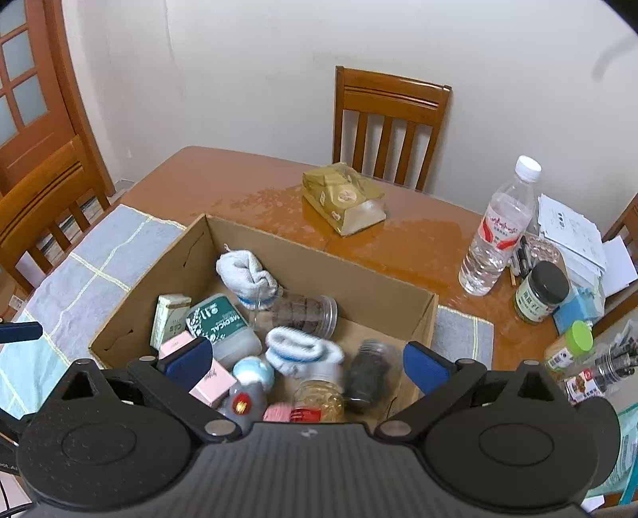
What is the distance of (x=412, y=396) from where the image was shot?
0.199 m

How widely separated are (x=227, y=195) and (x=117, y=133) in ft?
5.175

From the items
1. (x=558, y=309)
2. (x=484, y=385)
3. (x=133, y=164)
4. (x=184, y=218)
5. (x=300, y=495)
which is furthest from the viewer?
(x=133, y=164)

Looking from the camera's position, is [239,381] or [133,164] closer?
[239,381]

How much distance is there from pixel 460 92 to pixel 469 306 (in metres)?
0.776

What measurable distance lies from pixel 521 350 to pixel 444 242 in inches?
8.86

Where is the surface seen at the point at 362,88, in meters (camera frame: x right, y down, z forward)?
(0.176, -0.607, 0.826)

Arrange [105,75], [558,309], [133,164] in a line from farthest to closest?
[133,164]
[105,75]
[558,309]

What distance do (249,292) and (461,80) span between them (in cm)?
92.9

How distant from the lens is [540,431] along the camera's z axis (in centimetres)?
4.4

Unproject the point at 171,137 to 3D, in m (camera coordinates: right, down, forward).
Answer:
(-0.732, -0.726, 1.342)

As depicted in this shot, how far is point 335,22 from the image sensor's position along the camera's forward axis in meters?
0.712

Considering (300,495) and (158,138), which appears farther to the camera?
(158,138)

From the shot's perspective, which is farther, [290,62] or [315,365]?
[290,62]

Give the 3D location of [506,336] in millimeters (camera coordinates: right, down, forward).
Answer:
(290, 92, 357)

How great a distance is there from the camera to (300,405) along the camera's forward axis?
256 mm

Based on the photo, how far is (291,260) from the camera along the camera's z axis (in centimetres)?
33.3

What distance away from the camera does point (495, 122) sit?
75.9 centimetres

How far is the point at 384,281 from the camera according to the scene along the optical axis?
29.1 centimetres

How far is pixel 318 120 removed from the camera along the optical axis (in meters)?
1.029

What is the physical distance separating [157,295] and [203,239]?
9.3cm

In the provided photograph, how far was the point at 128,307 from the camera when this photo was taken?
0.887 feet

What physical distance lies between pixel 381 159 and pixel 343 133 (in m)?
0.168
